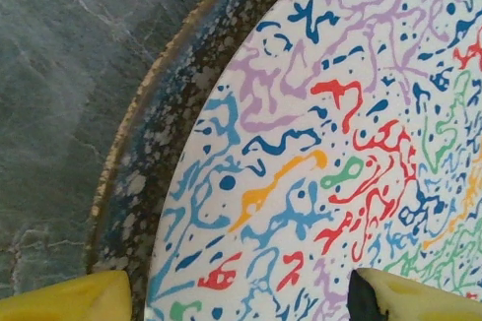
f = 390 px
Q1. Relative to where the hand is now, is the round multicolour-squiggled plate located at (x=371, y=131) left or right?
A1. right

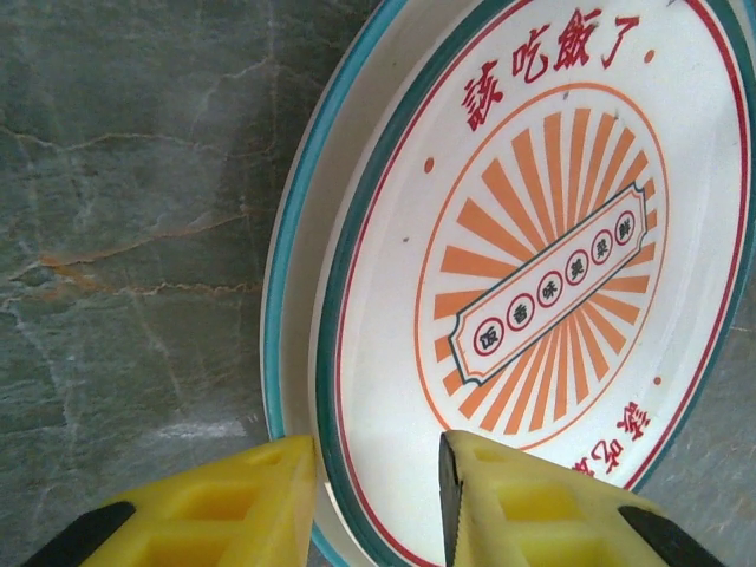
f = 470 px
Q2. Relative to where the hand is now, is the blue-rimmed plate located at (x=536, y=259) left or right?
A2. right

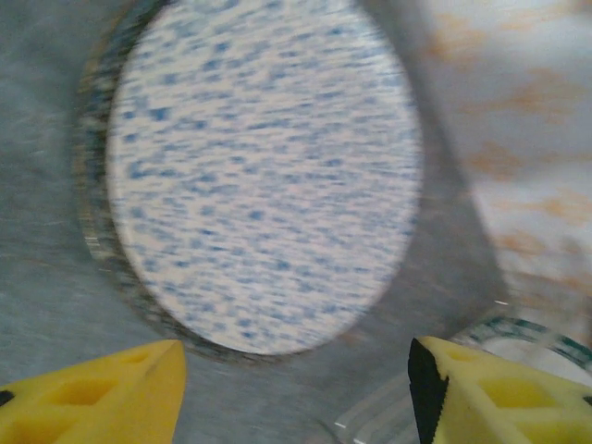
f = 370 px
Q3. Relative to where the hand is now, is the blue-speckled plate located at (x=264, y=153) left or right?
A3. left

